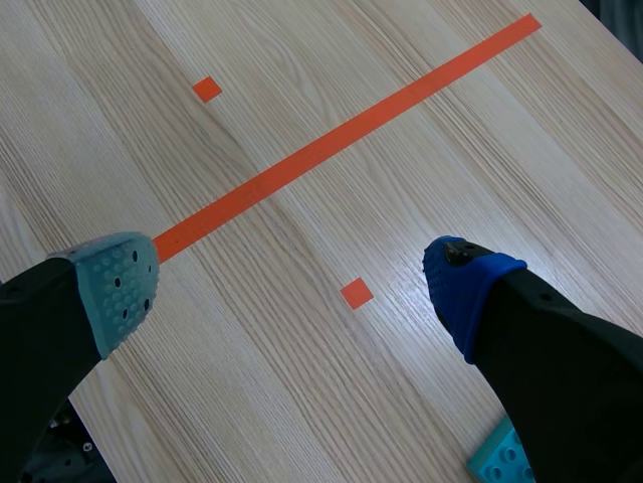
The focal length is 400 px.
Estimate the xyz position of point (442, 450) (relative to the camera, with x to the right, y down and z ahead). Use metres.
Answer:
(0.086, 0.158, 0.291)

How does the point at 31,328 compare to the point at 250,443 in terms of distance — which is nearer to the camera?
the point at 31,328

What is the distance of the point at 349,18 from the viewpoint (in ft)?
1.258

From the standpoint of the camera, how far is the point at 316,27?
0.376 m

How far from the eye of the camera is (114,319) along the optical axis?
0.332 ft

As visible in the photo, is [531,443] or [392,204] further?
[392,204]

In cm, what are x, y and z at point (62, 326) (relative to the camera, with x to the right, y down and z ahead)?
(-5.7, 1.9, 8.3)

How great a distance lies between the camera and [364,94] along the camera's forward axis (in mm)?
363

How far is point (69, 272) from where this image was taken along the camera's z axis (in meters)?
0.085

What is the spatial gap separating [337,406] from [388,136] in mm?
230

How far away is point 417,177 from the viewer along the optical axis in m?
0.347

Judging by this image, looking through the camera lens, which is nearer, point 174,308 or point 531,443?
point 531,443

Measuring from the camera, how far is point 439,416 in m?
0.297

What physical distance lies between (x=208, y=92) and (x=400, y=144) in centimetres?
17.6

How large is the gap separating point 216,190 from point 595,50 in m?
0.413

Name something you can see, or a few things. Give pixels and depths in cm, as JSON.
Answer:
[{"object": "cyan brick", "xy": [503, 457], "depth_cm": 27.7}]

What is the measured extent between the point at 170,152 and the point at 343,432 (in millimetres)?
260

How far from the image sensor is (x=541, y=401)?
80mm
